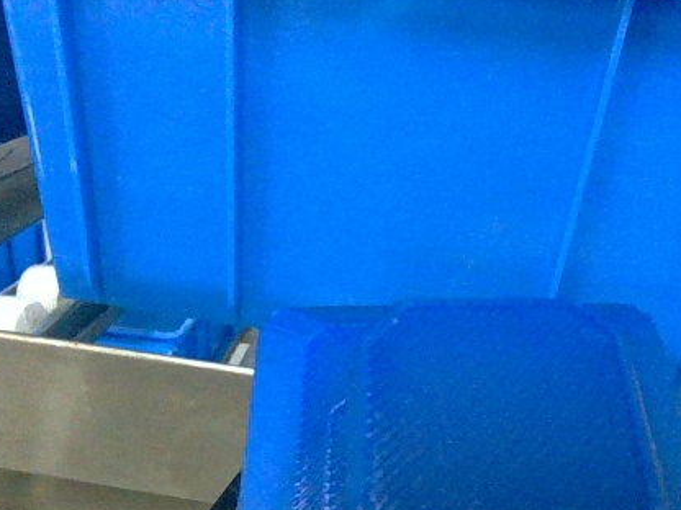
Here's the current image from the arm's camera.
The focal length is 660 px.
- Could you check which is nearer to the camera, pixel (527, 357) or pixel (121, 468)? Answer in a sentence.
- In the comparison between pixel (527, 357) and pixel (121, 468), the closer to the camera is pixel (527, 357).
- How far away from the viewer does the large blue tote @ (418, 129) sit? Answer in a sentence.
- From the lens, the large blue tote @ (418, 129) is about 247 mm away.
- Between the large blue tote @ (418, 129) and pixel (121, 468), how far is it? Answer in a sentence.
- A straight line from pixel (121, 468) to the large blue tote @ (418, 129) would be 179 mm long.
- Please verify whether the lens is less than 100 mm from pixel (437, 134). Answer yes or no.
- No.
